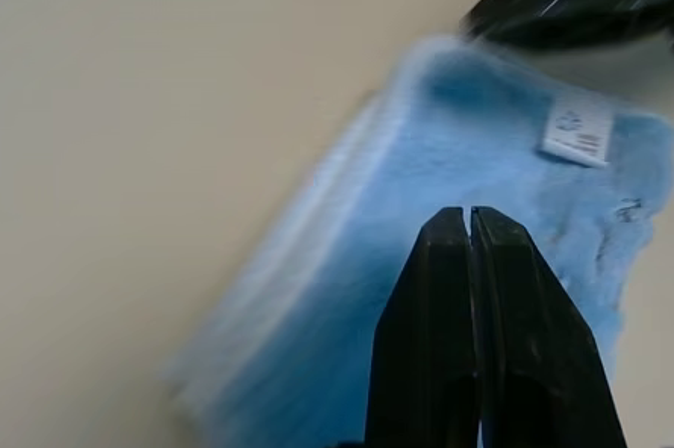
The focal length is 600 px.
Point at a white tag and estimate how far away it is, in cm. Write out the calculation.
Position in the image: (580, 117)
Endpoints: (548, 118), (609, 134)
Size in pixels = √((609 − 548)² + (134 − 118)²) = 63 px
Physical size ≈ 2.5 cm
Depth = focal length × physical size ÷ size in pixels = 600 × 2.5 ÷ 63 = 23.8 cm
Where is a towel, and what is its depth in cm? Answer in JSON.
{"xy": [270, 377], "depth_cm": 17.0}
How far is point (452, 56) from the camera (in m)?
0.235
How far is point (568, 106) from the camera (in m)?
0.234
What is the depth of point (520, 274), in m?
0.089
